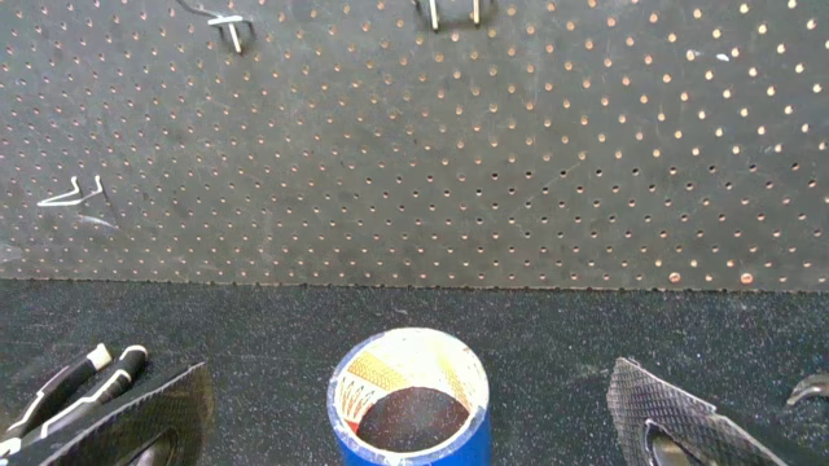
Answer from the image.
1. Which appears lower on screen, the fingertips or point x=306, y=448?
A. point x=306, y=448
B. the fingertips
A
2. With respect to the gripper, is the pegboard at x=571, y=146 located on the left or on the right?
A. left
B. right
B
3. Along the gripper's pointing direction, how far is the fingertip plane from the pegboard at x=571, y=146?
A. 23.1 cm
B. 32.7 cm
A
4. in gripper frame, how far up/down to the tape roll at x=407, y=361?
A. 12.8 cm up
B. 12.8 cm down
B
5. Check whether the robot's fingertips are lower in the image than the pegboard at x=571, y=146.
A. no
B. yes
B
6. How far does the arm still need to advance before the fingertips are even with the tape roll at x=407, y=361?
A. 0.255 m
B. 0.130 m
B
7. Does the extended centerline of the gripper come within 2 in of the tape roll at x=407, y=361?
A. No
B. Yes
A
